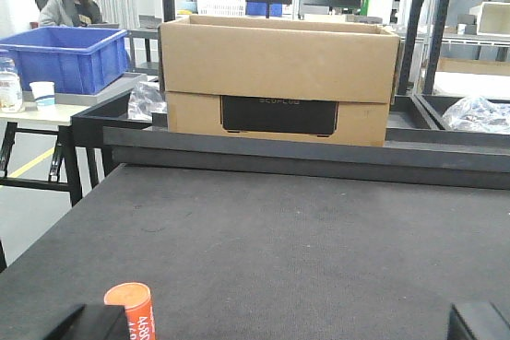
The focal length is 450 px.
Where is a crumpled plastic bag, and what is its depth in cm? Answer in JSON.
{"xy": [482, 115], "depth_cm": 118.5}
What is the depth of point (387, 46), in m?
0.869
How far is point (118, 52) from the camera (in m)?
1.847
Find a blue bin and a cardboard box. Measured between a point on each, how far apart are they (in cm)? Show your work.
Blue bin: pixel (66, 58), depth ~ 153.7 cm
Cardboard box: pixel (277, 81), depth ~ 91.4 cm
Offset in the image plane ~ 75.4 cm
Depth offset = 153.7 - 91.4 = 62.3 cm
Straight-line distance = sqrt(offset in the image plane**2 + depth offset**2) = sqrt(75.4**2 + 62.3**2) = 97.8 cm
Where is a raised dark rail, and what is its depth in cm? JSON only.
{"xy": [349, 161], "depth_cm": 92.8}
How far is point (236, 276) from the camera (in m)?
0.622
